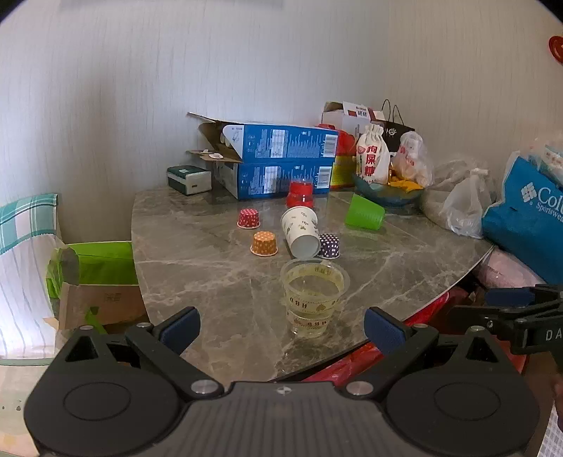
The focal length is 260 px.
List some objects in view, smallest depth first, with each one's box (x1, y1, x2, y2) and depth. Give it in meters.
- clear plastic cup: [280, 258, 349, 337], 0.304 m
- white paper cup: [280, 206, 321, 259], 0.443 m
- red cupcake liner: [237, 208, 260, 229], 0.537 m
- green plastic cup: [345, 193, 385, 230], 0.560 m
- red plastic jar: [286, 179, 314, 208], 0.634 m
- blue cardboard box: [192, 118, 338, 200], 0.645 m
- green and white box: [167, 165, 211, 195], 0.688 m
- white drawstring bag: [356, 124, 391, 185], 0.699 m

